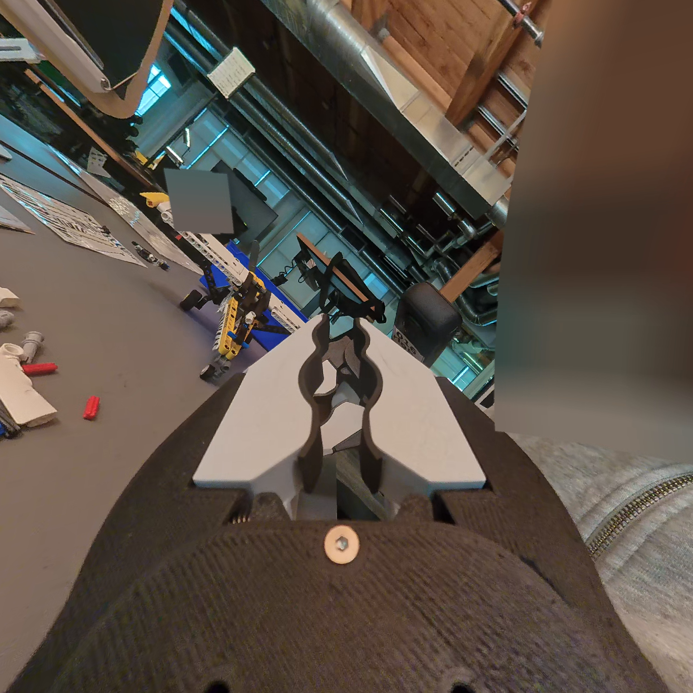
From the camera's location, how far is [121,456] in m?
0.142

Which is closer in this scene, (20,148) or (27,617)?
(27,617)

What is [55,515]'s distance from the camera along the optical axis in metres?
0.103

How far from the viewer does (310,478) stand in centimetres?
7.5

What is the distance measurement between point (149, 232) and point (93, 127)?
2126 millimetres

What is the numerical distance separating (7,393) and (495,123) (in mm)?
3824

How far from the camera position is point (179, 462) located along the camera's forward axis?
68 mm

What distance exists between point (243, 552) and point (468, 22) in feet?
12.240

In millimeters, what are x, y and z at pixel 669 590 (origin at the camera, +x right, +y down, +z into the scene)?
(163, 123, 147)

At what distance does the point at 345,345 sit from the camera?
26.1cm

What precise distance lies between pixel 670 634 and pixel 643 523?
65 millimetres

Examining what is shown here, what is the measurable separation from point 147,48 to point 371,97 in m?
2.960

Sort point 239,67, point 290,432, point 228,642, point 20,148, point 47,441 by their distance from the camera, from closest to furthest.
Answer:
point 228,642 → point 290,432 → point 47,441 → point 20,148 → point 239,67

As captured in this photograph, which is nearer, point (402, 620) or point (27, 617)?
point (402, 620)

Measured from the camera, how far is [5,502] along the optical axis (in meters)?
0.096

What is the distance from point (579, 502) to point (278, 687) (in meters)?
0.265

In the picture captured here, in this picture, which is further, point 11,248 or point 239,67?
point 239,67

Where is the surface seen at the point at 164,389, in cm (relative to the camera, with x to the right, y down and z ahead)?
(-13.5, 3.2, 21.5)

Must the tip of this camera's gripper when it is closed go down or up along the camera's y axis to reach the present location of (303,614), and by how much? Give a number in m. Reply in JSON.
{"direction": "down", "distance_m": 0.054}

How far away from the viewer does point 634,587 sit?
0.155 m

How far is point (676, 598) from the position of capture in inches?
5.62

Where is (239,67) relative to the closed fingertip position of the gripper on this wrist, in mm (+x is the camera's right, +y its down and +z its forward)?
(-843, -2192, 2145)

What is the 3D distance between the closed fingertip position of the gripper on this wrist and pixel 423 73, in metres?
4.087

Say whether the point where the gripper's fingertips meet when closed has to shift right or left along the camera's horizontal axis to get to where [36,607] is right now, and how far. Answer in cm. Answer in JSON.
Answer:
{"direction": "left", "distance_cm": 8.8}

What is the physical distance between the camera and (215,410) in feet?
0.267

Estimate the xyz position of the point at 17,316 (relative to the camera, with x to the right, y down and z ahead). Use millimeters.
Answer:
(-184, -17, 163)

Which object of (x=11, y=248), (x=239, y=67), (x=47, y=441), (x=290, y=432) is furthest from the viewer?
(x=239, y=67)
